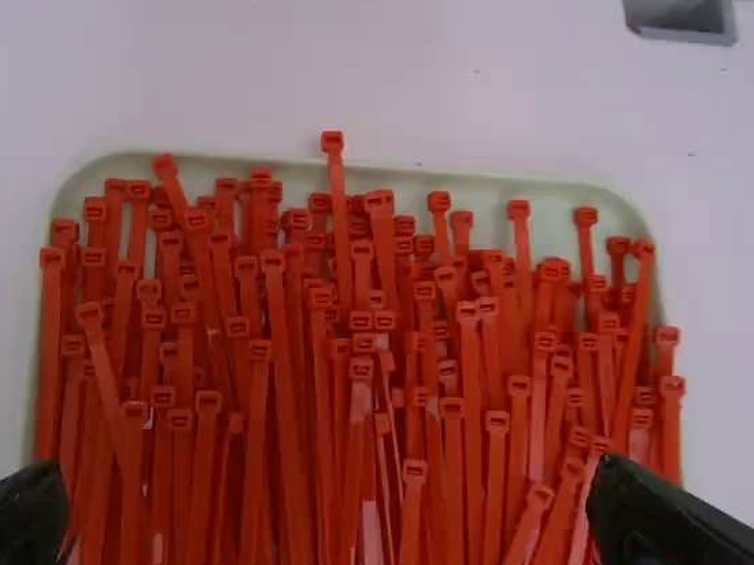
[request] Sideways adjustment for the pale rectangular tray at pixel column 480, row 185, in cm? Roughly is fine. Answer in JSON. Count left as positive.
[reply] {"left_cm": -7}
[request] How big a vertical shift, in the gripper's frame, aims the gripper at the pale rectangular tray at pixel column 480, row 185, in cm? Roughly is fine. Answer in JSON. Use signs: + is up.
[reply] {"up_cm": 1}
[request] Would the hand remain short of the pale rectangular tray at pixel column 480, row 185 following a 8 cm forward move along its axis? Answer in JSON.
[reply] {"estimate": true}
